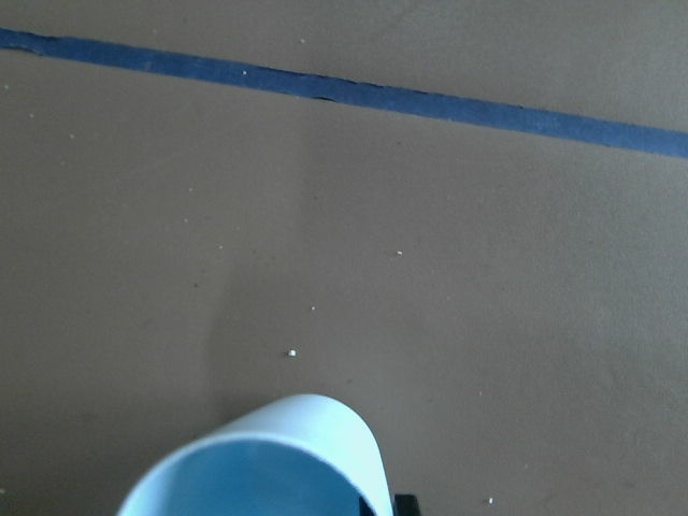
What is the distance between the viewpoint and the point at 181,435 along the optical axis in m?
0.208

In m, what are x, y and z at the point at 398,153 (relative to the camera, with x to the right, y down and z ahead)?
(0.022, -0.042, 0.202)

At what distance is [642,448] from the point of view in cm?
19.8

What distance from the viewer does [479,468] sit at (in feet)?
0.662

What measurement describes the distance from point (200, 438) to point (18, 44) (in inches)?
7.25

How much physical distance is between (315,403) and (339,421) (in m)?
0.012

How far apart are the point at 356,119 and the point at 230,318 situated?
0.318 ft

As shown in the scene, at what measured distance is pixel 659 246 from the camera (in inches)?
7.77

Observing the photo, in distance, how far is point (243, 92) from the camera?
0.674 feet

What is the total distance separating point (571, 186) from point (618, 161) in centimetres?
2.1

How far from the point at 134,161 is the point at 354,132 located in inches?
3.64

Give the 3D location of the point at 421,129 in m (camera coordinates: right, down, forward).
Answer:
(0.031, -0.052, 0.202)

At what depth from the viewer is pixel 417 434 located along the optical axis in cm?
20.3

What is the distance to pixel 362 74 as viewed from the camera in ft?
0.665

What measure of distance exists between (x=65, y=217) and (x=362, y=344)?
13.7 centimetres

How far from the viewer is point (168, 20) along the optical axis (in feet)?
0.679

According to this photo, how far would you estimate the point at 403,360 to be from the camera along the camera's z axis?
203 mm

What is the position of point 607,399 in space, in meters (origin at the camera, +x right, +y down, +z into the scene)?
(0.105, 0.057, 0.199)
